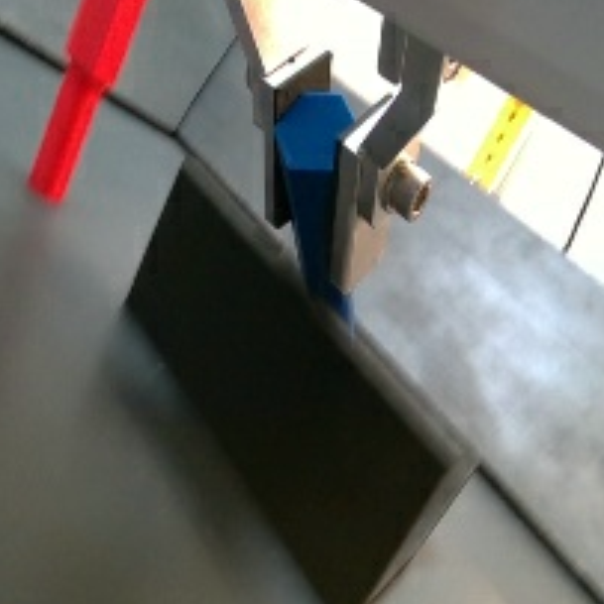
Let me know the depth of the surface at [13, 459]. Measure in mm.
About 97 mm.
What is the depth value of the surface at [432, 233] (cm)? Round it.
About 43 cm.
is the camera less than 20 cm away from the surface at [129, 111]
No.
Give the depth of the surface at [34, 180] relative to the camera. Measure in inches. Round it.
About 8 in.
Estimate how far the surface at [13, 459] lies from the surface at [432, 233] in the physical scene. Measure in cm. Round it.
About 39 cm.
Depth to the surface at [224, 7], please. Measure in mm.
About 586 mm.
